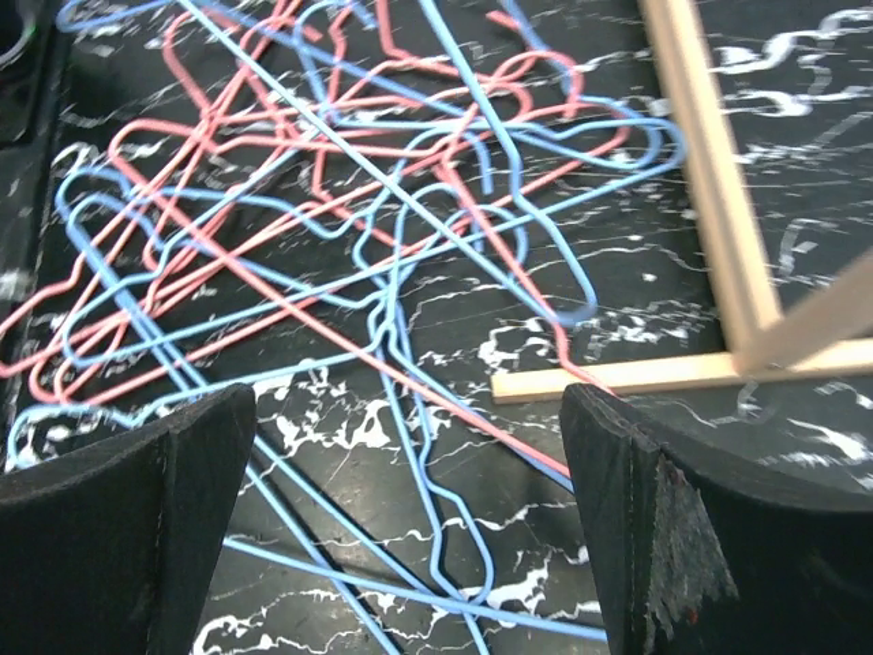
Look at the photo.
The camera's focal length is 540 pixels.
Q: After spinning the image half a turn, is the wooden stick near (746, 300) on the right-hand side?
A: no
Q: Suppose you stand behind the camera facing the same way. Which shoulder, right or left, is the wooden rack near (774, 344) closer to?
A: right
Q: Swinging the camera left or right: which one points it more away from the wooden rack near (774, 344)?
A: left
